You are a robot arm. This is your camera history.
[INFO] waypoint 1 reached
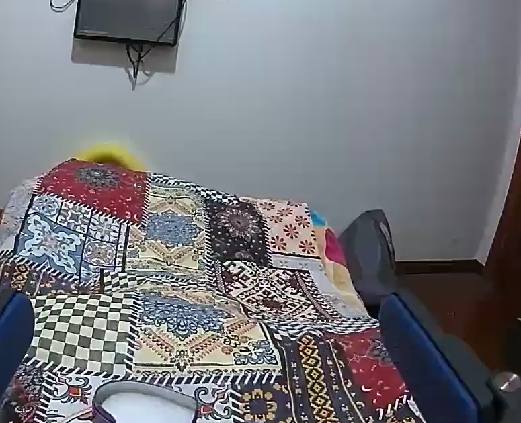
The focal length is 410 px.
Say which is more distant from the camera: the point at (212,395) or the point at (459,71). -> point at (459,71)
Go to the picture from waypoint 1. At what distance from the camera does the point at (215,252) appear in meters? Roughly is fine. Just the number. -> 0.9
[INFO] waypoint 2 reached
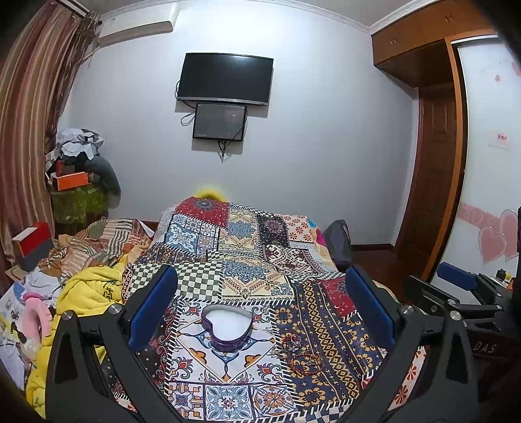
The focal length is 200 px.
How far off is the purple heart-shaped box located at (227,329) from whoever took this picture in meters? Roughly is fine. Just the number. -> 0.3
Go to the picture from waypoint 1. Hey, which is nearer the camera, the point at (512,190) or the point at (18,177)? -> point at (18,177)
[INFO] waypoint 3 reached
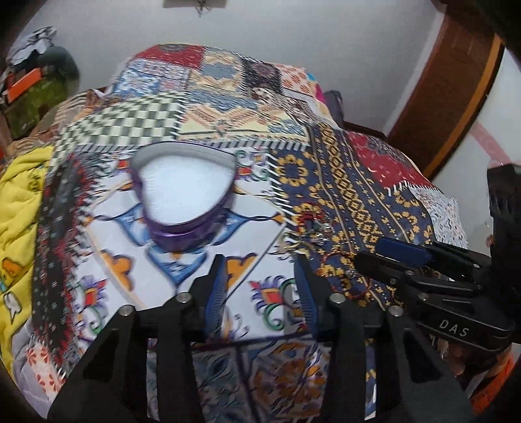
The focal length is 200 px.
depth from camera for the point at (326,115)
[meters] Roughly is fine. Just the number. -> 0.7
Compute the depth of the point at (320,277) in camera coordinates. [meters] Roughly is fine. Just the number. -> 0.1
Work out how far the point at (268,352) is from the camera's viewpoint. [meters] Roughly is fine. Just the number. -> 0.1
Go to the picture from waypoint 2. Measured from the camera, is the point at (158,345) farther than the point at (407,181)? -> No
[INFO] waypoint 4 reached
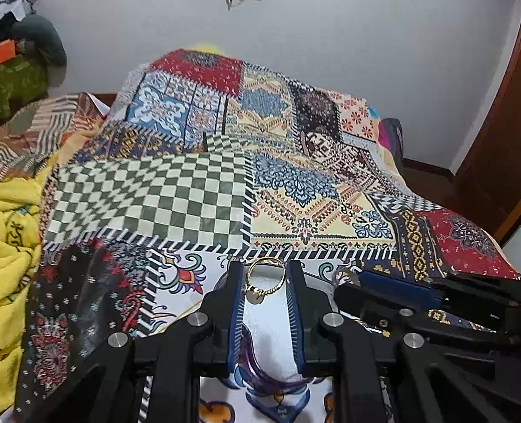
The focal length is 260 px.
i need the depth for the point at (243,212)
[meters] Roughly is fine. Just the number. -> 0.3
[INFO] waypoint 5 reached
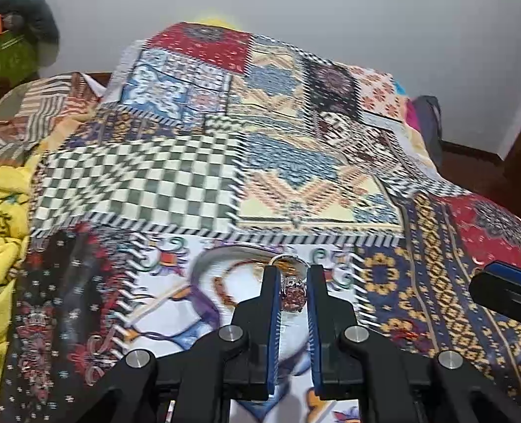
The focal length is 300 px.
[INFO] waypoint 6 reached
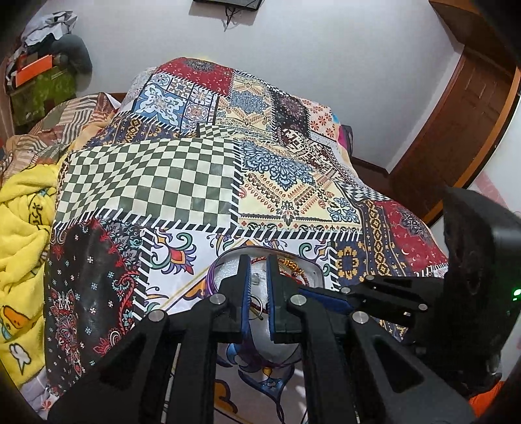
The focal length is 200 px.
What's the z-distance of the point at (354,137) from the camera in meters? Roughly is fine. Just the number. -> 1.7
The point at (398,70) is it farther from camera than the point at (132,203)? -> Yes
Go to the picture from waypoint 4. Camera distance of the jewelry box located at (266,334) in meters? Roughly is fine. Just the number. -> 0.2
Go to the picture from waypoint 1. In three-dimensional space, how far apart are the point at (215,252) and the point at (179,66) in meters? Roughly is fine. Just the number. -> 1.0
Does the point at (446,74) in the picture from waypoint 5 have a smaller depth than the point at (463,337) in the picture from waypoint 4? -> No
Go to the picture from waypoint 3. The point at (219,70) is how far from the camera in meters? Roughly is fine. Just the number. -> 0.5
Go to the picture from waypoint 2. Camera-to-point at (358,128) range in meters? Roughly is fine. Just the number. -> 1.6
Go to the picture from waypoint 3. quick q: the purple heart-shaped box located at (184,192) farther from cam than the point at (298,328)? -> Yes
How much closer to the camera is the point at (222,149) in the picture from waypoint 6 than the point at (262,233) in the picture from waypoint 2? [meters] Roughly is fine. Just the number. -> 0.6
